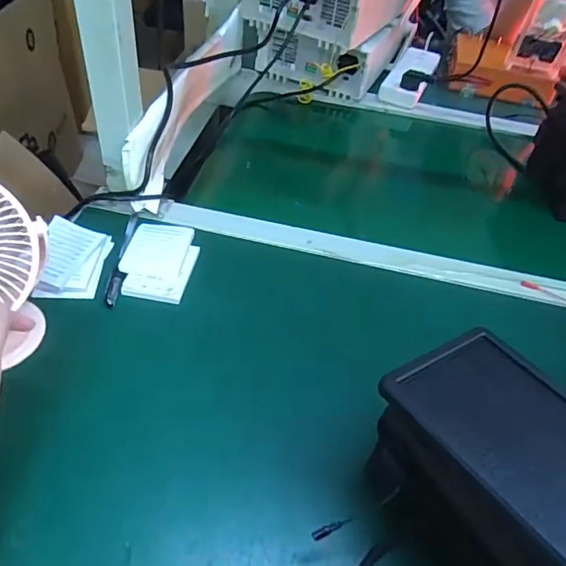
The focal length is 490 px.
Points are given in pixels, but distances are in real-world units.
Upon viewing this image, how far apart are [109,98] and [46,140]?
3.919 feet

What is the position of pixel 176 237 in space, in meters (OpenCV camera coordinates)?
(-0.126, -0.054, 0.585)

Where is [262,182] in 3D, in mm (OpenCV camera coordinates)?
(-40, -196, 960)

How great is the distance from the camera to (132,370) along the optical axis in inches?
18.56

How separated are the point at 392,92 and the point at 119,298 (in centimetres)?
64.9

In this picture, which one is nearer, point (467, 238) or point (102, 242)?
point (102, 242)

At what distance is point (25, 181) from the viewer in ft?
3.625

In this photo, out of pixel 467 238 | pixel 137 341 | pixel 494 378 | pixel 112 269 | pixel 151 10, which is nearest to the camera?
pixel 494 378

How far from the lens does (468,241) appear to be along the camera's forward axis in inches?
34.74

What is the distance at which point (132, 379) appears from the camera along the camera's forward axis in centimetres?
46.4

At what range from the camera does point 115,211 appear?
2.044ft

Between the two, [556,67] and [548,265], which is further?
[556,67]

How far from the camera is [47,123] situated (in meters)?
1.540

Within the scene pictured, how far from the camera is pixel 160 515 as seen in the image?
1.281 feet

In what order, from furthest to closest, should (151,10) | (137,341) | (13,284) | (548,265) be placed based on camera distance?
(151,10) → (548,265) → (137,341) → (13,284)

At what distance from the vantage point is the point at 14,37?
4.480 ft

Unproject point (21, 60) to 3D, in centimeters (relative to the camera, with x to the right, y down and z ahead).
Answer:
(-74.3, -63.3, 140.8)

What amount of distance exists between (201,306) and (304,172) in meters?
0.501

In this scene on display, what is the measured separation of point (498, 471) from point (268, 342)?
0.284 metres

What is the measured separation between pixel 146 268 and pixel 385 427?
1.046 ft

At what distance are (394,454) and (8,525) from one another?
0.279 m

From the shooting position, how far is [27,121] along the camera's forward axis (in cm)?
149.8

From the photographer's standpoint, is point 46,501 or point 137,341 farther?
point 137,341
